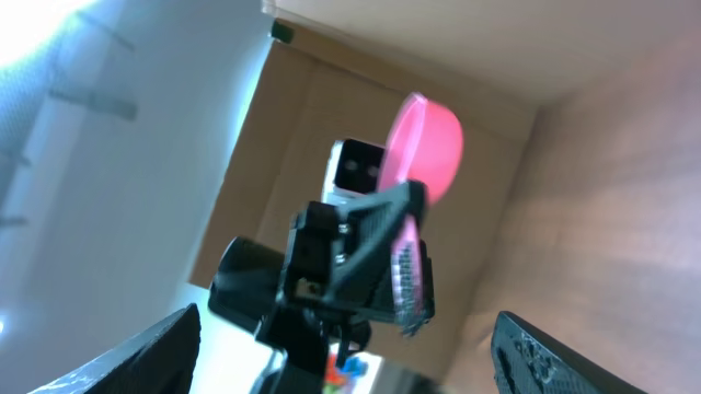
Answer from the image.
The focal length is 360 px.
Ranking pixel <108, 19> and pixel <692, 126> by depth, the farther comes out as pixel <108, 19>.
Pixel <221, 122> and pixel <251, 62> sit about 0.4 m from each other.
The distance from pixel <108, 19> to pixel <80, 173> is 0.9 m.
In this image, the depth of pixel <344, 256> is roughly 0.2 m.
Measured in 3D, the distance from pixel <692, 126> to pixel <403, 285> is 0.6 m.
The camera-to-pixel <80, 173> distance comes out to 2.0 m.
